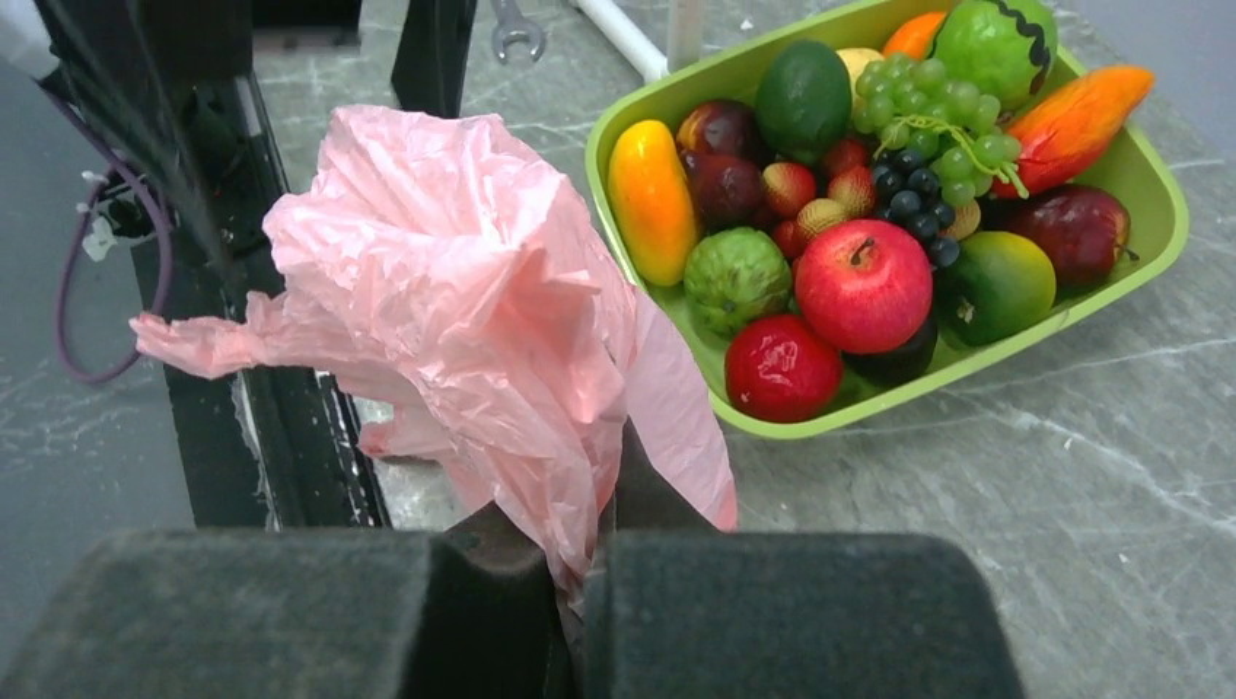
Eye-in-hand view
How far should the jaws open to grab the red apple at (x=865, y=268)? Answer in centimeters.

roughly 7.5 centimeters

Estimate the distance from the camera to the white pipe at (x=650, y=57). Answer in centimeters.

roughly 53.4 centimeters

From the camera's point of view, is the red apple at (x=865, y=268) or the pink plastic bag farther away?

the red apple

